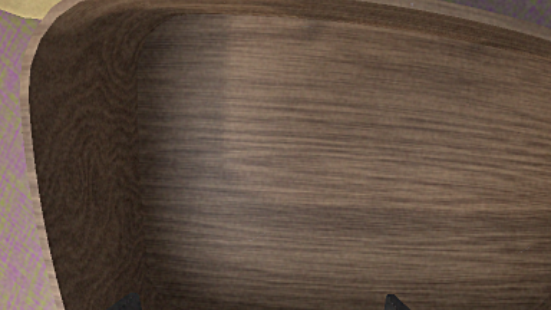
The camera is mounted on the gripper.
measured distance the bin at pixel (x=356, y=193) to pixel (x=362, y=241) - 26 mm.
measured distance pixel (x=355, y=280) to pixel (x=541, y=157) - 117 mm.
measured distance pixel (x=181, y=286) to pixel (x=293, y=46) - 133 mm.
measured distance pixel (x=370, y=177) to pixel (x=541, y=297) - 142 mm.
